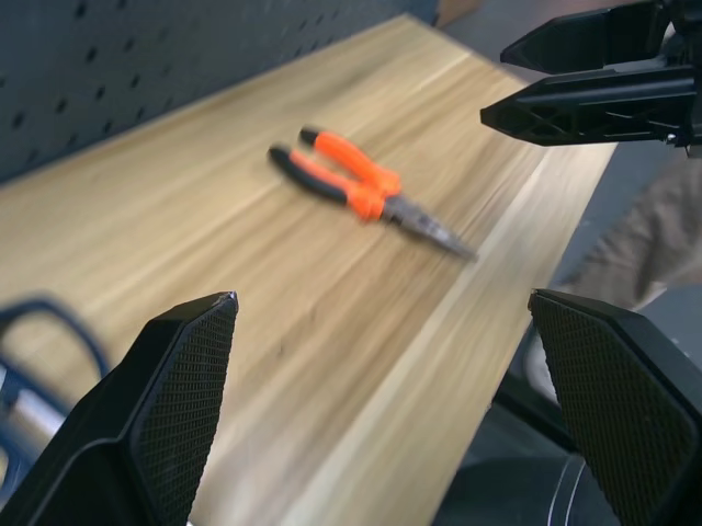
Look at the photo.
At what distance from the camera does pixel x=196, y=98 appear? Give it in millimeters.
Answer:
329 millimeters.
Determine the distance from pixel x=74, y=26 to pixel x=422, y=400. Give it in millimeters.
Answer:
269 millimeters.
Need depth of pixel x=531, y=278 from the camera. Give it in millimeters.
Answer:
307 millimeters.
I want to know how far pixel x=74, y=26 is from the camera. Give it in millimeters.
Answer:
220 millimeters.
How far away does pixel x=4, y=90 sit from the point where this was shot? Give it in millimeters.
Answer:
213 millimeters.
